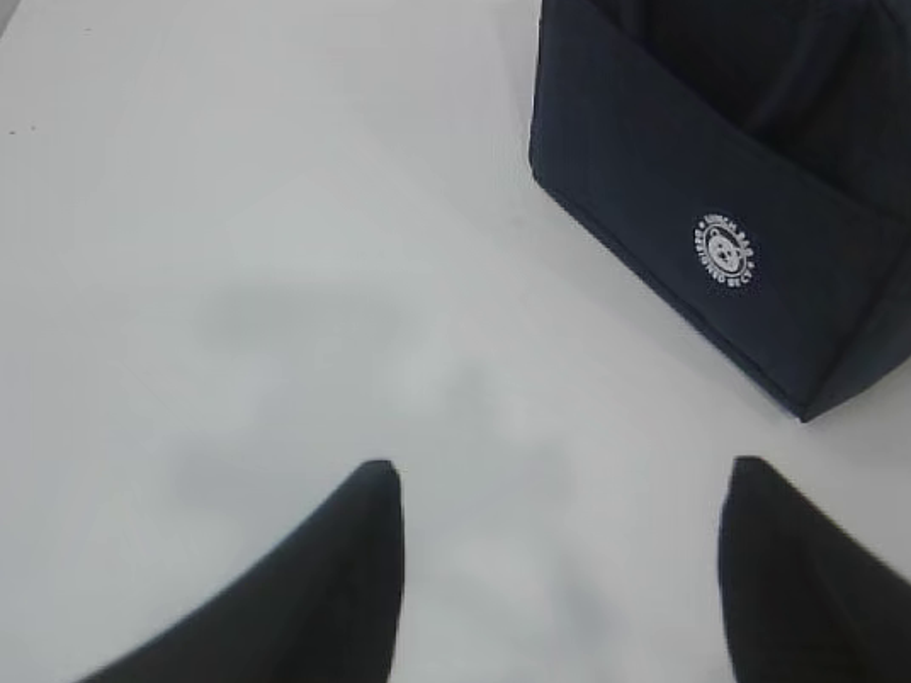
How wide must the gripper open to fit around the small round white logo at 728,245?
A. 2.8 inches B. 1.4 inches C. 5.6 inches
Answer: B.
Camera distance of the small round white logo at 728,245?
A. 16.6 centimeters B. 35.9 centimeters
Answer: B.
